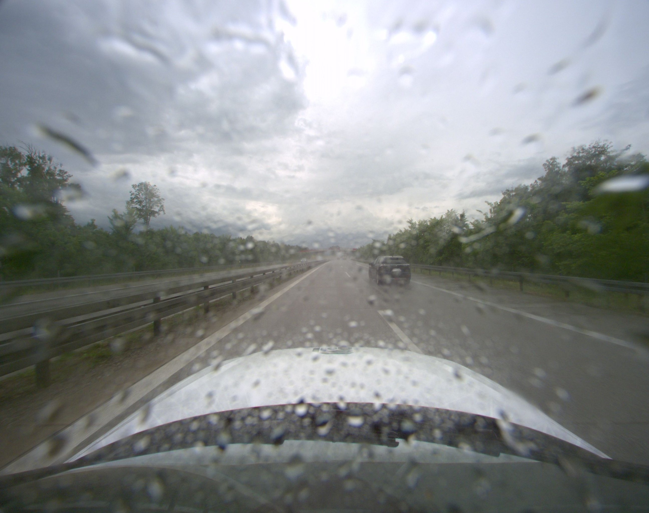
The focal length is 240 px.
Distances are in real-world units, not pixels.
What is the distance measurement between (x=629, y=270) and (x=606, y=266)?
0.85m

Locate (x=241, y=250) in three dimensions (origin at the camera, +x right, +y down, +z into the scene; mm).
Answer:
(-18425, -988, 51430)

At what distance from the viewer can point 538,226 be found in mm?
14398

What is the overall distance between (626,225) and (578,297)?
12.3 ft

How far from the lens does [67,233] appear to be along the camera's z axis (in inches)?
697

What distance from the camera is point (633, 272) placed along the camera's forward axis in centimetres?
888

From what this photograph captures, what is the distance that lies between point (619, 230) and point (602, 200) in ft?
5.79

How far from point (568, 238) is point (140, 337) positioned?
50.8 feet

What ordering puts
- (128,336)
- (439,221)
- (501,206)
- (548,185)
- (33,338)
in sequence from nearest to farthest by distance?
(33,338) < (128,336) < (501,206) < (439,221) < (548,185)

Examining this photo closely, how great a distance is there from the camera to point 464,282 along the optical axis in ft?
45.8

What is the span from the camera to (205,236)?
121ft

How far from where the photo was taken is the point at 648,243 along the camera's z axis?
32.0ft

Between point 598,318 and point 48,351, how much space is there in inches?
392

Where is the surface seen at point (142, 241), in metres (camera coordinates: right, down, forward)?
(-18.96, -1.37, 24.67)

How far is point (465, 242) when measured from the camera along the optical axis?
18891 mm

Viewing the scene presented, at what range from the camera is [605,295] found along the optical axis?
9.67 metres

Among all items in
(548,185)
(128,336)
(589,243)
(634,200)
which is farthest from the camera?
(548,185)

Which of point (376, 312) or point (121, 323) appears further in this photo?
point (376, 312)

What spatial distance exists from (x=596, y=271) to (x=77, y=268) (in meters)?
31.1

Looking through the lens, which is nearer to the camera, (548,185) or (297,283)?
(297,283)

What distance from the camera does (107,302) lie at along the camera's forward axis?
3842 millimetres

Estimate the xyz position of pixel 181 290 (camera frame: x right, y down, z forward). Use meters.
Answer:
(-3.45, 0.81, 5.66)

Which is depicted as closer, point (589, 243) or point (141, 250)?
point (589, 243)
